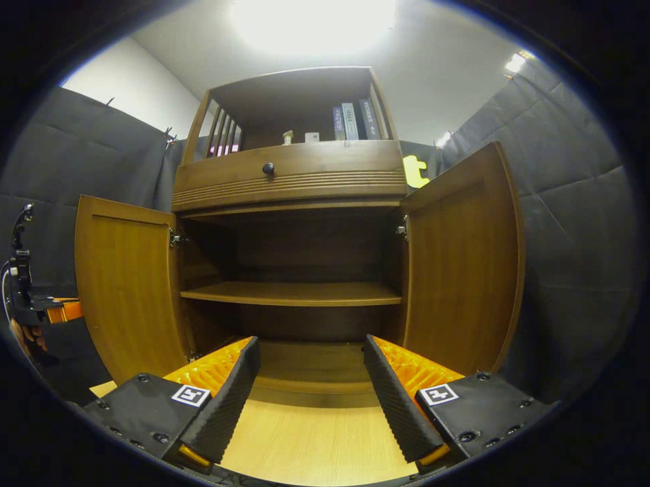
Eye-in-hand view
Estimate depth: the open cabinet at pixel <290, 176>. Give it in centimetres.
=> I'd say 43.1cm.
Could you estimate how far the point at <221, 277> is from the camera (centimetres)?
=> About 64.9cm.
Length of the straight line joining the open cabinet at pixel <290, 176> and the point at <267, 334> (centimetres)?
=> Looks like 66.9cm.
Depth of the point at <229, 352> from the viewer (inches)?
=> About 4.3in.
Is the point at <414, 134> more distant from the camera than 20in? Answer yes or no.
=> Yes.
